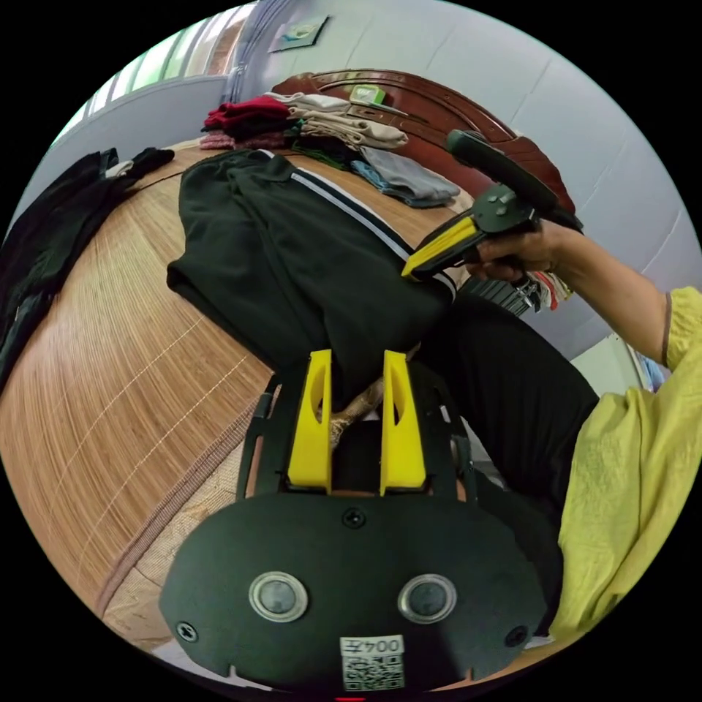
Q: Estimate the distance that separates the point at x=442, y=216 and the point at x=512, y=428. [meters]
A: 0.769 m
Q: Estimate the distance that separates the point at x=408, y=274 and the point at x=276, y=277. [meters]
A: 0.171 m
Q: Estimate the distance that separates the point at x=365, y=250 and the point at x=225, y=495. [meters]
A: 0.341 m
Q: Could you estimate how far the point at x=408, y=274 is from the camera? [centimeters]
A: 26.3 cm
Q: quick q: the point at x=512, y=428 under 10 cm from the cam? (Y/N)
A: N
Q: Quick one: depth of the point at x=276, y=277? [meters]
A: 0.223 m
